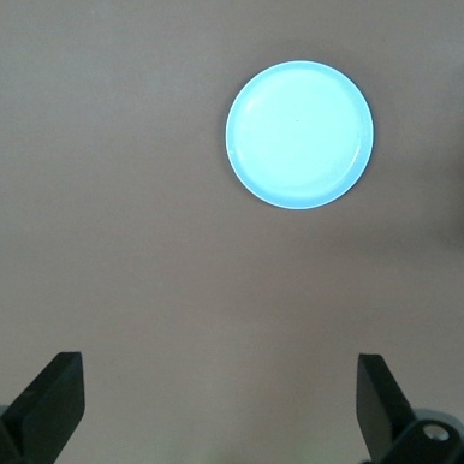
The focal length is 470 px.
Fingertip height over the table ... 468 mm.
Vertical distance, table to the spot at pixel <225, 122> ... 0 mm.
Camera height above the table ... 617 mm.
